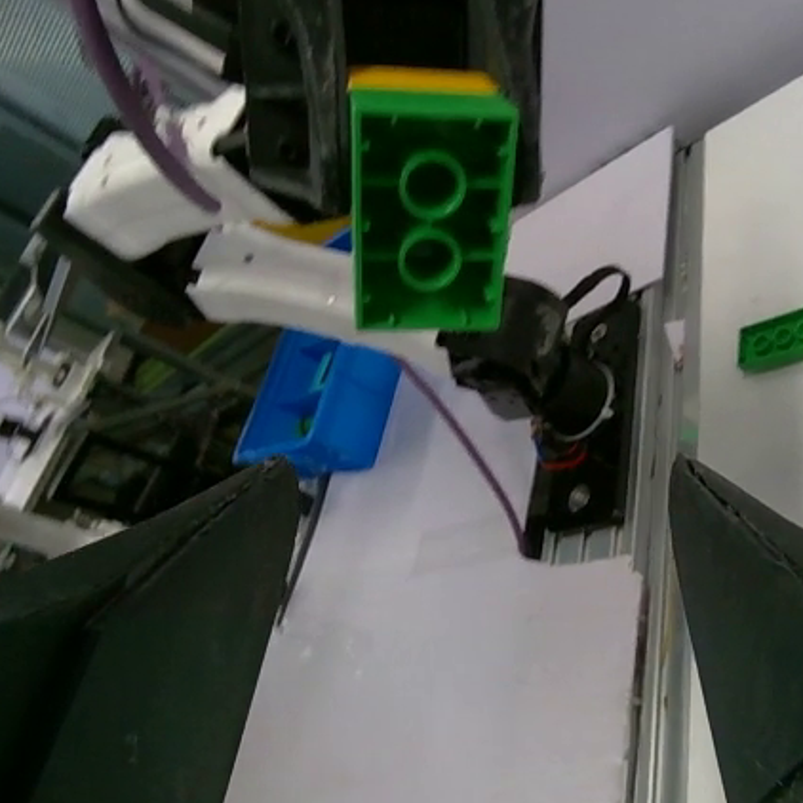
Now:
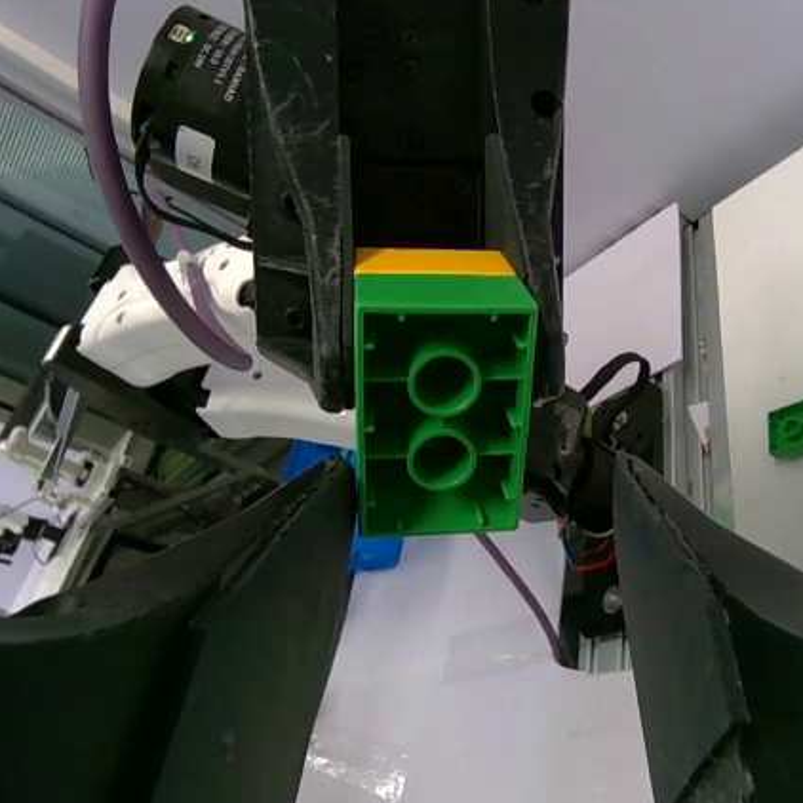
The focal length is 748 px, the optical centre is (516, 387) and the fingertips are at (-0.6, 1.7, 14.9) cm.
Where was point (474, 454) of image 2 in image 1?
[459, 257]
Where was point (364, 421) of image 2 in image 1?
[361, 214]
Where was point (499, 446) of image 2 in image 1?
[481, 251]
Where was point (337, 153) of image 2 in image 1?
out of view
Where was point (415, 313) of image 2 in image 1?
[407, 116]
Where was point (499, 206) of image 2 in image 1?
[482, 34]
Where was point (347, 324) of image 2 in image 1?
[350, 130]
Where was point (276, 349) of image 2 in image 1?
[272, 176]
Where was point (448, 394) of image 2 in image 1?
[435, 200]
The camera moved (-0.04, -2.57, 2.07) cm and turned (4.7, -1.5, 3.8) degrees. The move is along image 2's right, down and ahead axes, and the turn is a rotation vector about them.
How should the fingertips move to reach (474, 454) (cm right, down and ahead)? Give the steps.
In image 1: (459, 257)
Lens distortion: small
With the camera's turn undone = (459, 257) rotated by (-4.7, 1.5, -3.8) degrees = (473, 323)
Disparity in y = 323 − 454 = -131 px
Pixels from centre = 323 − 387 = -64 px
Depth = (focal length × move down − pixels from centre × move ahead) / disparity = (748 × (-2.57) − (-64) × 2.07) / (-131) = (-1922.36 − (-132.48)) / (-131) = -1789.88 / (-131) = 13.7 cm
Right of the camera = (x − centre x) × depth / focal length = (474 − 516) × 13.7 / 748 = -0.8 cm
Down from the camera = (y − centre y) × depth / focal length = (454 − 387) × 13.7 / 748 = 1.2 cm
Offset = (right, down, depth) − fingertips = (-0.8, 1.2, 13.7) − (-0.6, 1.7, 14.9) = (-0.2, -0.5, -1.2) cm
Between the fingers? maybe
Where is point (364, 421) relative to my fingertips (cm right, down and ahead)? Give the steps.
In image 1: (361, 214)
Lens distortion: small
With the camera's turn undone = (361, 214) rotated by (-4.7, 1.5, -3.8) degrees = (375, 288)
Disparity in y = 288 − 421 = -133 px
Pixels from centre = 288 − 387 = -99 px
Depth = (focal length × move down − pixels from centre × move ahead) / disparity = (748 × (-2.57) − (-99) × 2.07) / (-133) = (-1922.36 − (-204.93)) / (-133) = -1717.43 / (-133) = 12.9 cm
Right of the camera = (x − centre x) × depth / focal length = (364 − 516) × 12.9 / 748 = -2.6 cm
Down from the camera = (y − centre y) × depth / focal length = (421 − 387) × 12.9 / 748 = 0.6 cm
Offset = (right, down, depth) − fingertips = (-2.6, 0.6, 12.9) − (-0.6, 1.7, 14.9) = (-2.0, -1.1, -2.0) cm
Between the fingers? no
